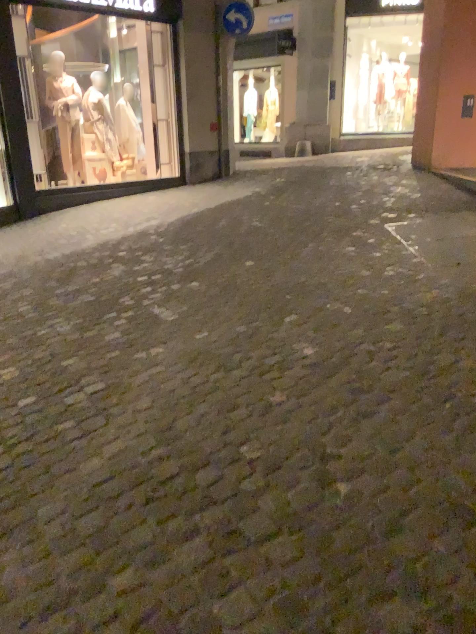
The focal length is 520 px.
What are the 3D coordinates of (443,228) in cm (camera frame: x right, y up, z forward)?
(192, 76, 487)

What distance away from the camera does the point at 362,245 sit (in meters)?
4.55

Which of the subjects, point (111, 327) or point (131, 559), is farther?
point (111, 327)

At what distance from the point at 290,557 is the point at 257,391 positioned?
0.97 metres

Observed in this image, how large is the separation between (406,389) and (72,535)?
1.47 metres

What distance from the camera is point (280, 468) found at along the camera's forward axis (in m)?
1.91

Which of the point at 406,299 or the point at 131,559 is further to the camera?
the point at 406,299

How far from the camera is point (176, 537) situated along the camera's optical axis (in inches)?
65.2

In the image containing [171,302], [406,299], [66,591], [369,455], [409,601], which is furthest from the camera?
[171,302]

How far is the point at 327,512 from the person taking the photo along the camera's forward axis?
169cm

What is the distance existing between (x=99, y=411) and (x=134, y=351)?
0.63 metres

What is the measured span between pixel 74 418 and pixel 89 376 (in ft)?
1.40

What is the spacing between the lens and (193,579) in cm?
149

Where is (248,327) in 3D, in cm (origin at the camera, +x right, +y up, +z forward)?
(7, -10, 315)

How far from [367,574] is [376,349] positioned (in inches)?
55.3

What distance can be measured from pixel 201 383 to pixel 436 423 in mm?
1097

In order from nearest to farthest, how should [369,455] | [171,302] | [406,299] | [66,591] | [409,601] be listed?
[409,601], [66,591], [369,455], [406,299], [171,302]

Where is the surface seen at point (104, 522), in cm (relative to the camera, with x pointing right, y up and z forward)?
(-44, -71, 175)

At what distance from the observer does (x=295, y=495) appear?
5.82ft

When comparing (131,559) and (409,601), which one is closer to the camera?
(409,601)

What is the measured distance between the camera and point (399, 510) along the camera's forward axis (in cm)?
165

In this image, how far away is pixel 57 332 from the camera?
3.48 metres

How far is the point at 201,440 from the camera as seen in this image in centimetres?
213
